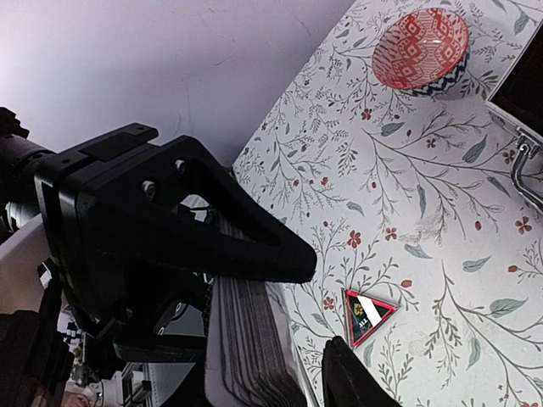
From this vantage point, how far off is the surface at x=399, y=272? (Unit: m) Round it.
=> It's 0.25 meters away.
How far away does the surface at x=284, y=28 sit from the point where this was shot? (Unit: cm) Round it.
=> It's 52 centimeters away.
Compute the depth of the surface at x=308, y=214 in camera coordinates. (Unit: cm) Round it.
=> Depth: 38 centimeters.
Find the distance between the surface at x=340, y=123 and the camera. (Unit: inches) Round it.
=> Roughly 15 inches.
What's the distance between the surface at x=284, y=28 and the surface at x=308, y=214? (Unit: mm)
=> Roughly 398 millimeters in a straight line.
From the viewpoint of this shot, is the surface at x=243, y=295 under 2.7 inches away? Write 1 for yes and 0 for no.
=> 0
